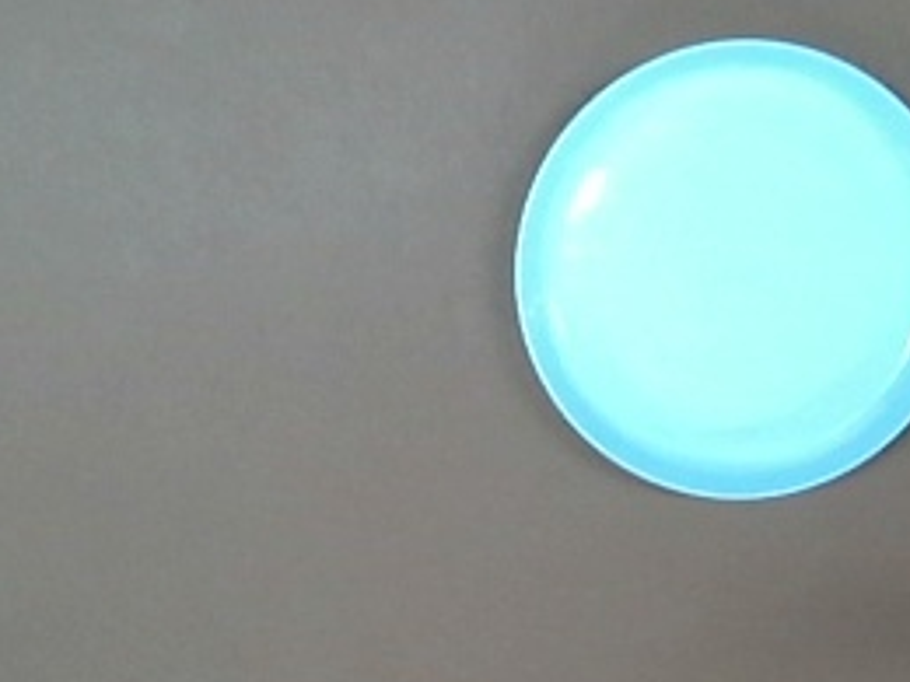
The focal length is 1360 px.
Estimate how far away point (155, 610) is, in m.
0.623
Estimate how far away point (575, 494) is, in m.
0.599
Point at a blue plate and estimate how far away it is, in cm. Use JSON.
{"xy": [740, 271], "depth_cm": 56.8}
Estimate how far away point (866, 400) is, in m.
0.574
